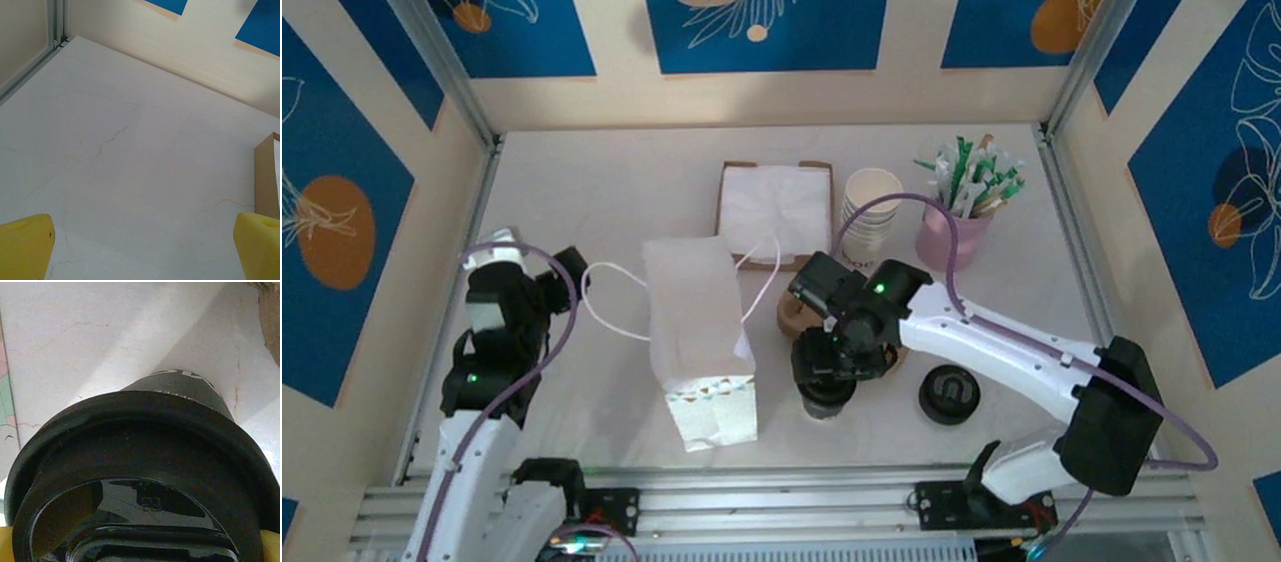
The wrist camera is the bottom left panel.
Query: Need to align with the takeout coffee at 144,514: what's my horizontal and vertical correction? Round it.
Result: right by 0 cm, then up by 2 cm
